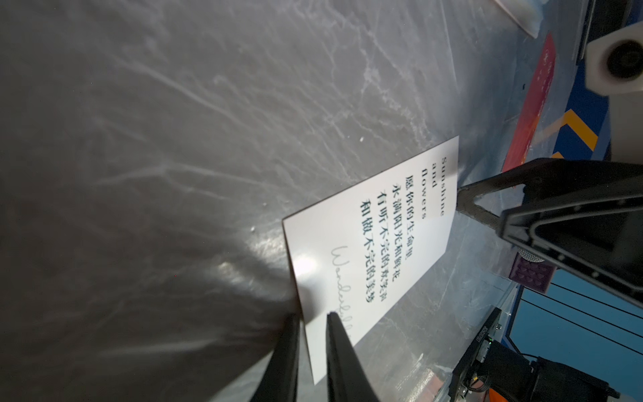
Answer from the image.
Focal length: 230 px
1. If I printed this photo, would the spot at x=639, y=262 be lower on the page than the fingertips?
No.
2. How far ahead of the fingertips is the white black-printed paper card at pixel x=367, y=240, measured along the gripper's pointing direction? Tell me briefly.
Around 32 mm to go.
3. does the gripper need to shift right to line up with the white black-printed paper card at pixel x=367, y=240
Yes
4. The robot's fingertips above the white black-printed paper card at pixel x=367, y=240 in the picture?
No.
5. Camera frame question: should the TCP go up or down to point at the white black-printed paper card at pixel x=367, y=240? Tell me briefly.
It's up.
